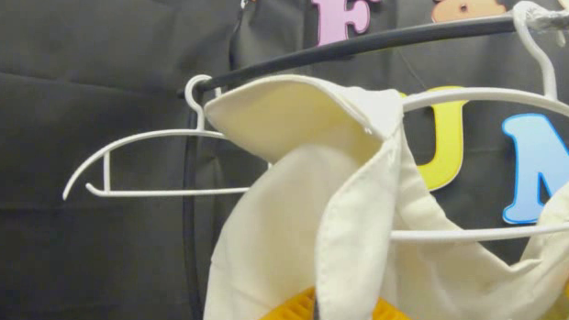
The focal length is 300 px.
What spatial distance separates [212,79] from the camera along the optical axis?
0.45 m

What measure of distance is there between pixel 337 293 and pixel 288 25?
1199mm

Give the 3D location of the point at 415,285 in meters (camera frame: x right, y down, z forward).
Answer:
(0.074, 0.086, 0.147)

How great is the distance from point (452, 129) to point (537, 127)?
23.8 centimetres

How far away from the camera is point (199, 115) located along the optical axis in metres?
0.46

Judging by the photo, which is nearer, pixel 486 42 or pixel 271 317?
pixel 271 317

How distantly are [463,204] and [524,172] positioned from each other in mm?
189

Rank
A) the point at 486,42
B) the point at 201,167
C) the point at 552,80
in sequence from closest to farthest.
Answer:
the point at 552,80 < the point at 486,42 < the point at 201,167

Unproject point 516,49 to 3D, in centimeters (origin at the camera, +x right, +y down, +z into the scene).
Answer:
(66.6, -36.2, 60.0)

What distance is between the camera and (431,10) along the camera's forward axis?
2.480 ft

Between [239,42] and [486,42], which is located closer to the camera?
[486,42]

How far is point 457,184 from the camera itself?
2.162 feet

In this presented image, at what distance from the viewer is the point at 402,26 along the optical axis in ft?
2.67

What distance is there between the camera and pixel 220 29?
1.17 m

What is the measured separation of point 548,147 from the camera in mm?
509

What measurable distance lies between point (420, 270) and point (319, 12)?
3.701 feet

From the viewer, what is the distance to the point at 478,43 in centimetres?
67.0

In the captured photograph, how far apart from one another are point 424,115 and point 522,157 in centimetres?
30.4

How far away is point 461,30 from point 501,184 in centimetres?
59.2

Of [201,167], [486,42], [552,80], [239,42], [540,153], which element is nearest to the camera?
[552,80]

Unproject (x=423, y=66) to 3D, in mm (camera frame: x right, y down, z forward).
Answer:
(410, -318, 764)

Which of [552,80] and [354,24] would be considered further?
[354,24]

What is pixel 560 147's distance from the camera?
488 millimetres
